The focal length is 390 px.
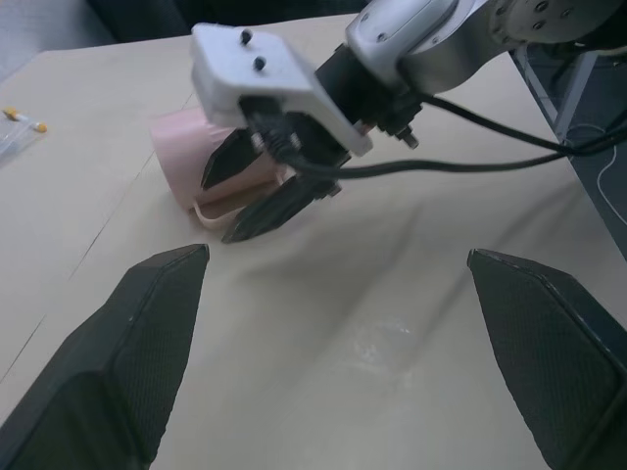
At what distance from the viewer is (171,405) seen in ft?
0.247

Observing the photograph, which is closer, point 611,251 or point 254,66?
point 254,66

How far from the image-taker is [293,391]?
0.703ft

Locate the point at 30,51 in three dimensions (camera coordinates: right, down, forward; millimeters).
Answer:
(-482, -316, 649)

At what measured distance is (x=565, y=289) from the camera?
71 mm

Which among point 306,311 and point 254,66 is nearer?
point 254,66

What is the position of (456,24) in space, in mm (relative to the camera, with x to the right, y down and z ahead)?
(73, -108, 194)

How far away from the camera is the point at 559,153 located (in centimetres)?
30.5

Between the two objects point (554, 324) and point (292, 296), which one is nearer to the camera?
point (554, 324)

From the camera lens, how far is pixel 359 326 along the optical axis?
0.236 meters

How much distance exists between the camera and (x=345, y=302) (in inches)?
9.82

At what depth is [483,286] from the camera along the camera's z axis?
0.317ft

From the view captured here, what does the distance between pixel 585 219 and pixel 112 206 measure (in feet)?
1.312

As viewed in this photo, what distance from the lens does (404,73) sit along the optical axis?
21.5 centimetres

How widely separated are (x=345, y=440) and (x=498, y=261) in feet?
0.471

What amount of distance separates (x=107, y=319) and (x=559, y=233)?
0.931 feet

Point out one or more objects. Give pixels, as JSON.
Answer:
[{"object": "mug", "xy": [181, 157]}]

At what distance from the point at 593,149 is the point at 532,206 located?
0.085 meters
